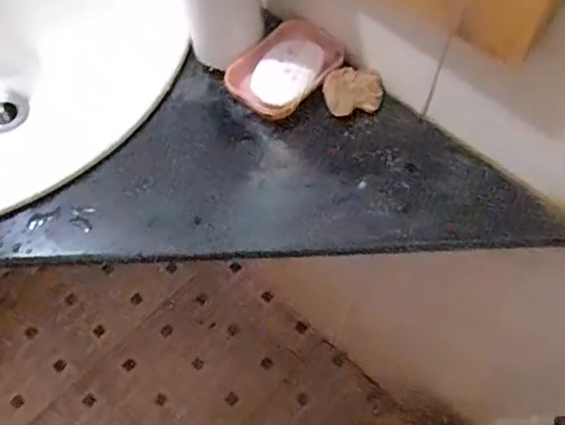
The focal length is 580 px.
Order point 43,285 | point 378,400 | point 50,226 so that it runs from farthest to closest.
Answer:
point 43,285 → point 378,400 → point 50,226

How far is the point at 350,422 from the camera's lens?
1.119 metres

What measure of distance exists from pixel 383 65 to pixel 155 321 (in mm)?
874

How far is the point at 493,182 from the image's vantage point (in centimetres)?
50.0

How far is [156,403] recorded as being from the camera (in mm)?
1175

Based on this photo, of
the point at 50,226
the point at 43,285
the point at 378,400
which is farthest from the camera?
the point at 43,285

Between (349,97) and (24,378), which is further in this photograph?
(24,378)

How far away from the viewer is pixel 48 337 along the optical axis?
1235mm

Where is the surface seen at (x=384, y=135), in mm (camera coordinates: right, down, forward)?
(91, -68, 519)

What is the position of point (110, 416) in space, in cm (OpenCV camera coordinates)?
(-34.5, 40.7, 116.9)

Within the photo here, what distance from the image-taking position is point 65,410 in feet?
3.844

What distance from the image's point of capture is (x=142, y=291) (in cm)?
127.1

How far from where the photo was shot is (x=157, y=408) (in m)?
1.172

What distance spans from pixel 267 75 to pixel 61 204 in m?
0.210

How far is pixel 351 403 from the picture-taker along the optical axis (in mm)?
1127

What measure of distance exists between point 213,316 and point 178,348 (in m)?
0.098

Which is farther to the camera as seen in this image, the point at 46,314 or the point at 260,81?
the point at 46,314

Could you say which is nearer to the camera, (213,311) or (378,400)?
(378,400)

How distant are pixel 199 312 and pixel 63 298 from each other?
0.947ft

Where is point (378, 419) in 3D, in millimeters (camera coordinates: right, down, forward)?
(180, 388, 1097)

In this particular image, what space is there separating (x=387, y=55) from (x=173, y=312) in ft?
2.801

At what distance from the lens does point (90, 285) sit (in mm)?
1269

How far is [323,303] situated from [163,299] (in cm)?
34.5
